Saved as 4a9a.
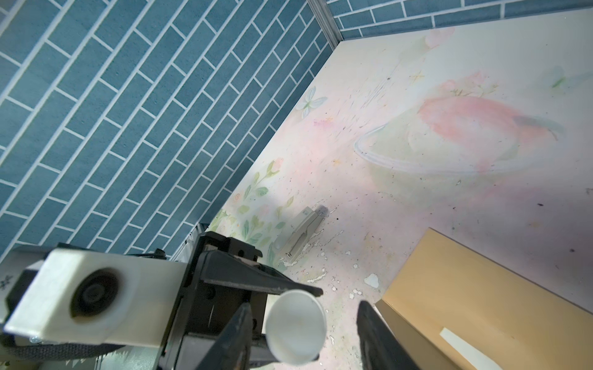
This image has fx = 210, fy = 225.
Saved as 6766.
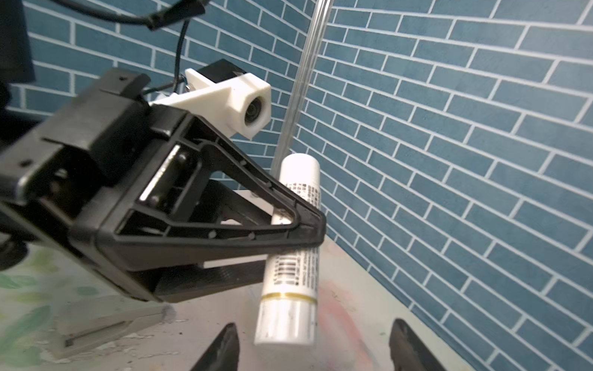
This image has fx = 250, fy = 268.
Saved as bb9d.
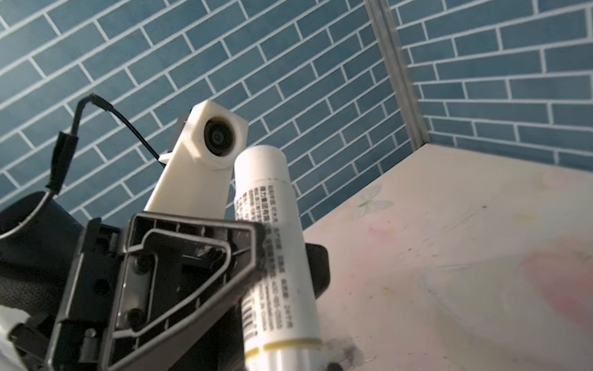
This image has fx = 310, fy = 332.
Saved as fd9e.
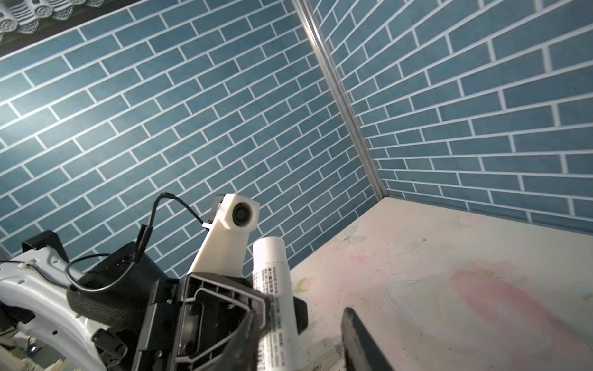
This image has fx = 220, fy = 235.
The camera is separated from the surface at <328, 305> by 0.504 m.
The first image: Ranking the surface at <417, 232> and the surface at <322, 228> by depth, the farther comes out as the surface at <322, 228>.
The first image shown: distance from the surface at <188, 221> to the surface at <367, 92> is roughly 0.638 m
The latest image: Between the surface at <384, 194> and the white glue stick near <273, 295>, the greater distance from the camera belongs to the surface at <384, 194>.
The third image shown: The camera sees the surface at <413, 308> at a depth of 0.421 m.
